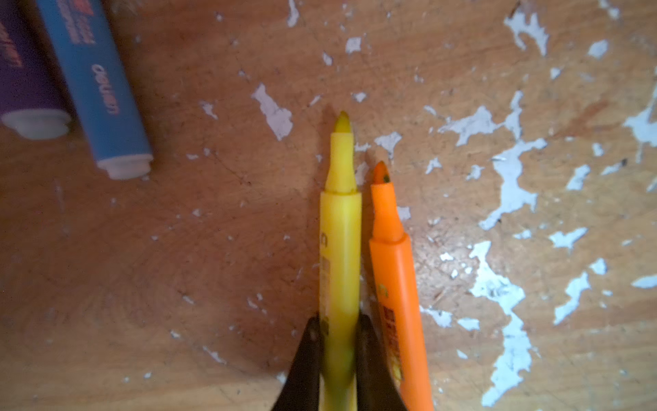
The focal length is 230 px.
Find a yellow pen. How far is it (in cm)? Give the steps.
Position in the image: (340, 200)
Edges: (320, 261), (359, 261)
Size in the image = 359 - 320 = 39 px
Physical size ~ 1.4 cm
Depth = focal length * physical size / size in the image = 230 * 1.4 / 39 = 8.3 cm
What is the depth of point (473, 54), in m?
0.084
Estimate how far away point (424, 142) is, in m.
0.088
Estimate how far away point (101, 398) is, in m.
0.104
